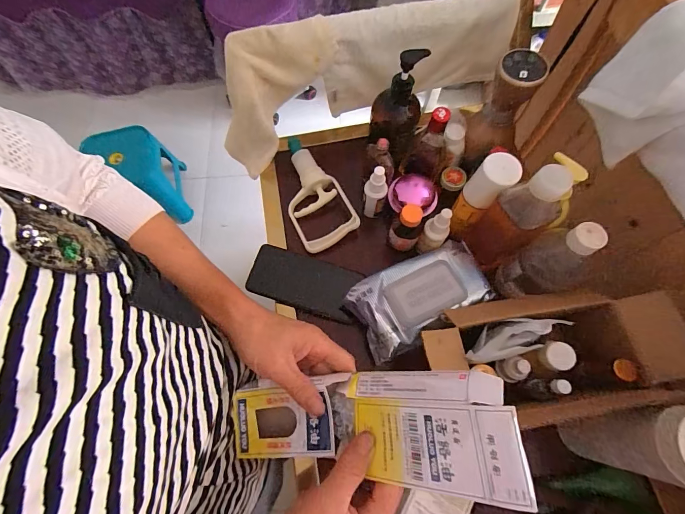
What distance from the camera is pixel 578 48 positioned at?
546 millimetres

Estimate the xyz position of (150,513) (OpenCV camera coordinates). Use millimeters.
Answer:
(-106, 140, 193)

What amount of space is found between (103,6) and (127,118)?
1.542ft

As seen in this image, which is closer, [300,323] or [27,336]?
[27,336]

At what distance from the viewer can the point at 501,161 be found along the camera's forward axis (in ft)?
1.383

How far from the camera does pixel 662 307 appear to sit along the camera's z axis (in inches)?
15.70

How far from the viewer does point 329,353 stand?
33.3cm

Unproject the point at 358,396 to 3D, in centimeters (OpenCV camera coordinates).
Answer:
(1.3, 12.0, 31.0)

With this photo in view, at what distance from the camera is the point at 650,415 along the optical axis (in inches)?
14.02

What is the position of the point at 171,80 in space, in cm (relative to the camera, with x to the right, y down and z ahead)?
(-84.8, -87.1, 164.2)

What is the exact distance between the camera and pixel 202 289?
1.060ft

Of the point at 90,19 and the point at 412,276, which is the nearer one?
the point at 412,276

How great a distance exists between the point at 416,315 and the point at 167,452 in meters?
0.320

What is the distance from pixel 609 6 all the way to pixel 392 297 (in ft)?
1.586

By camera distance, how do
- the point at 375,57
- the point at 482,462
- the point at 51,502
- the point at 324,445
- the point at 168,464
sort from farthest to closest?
the point at 375,57, the point at 324,445, the point at 482,462, the point at 168,464, the point at 51,502

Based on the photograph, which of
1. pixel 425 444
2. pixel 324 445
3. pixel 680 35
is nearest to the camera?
pixel 425 444

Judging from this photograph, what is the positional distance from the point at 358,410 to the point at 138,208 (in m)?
0.273

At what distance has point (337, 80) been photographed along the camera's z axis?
559 mm

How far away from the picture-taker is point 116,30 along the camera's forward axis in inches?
56.46

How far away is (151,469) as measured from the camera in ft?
0.644

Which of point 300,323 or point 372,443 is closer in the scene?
point 372,443

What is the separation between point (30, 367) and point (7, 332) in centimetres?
1.9

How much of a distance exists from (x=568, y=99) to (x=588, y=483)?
583 mm
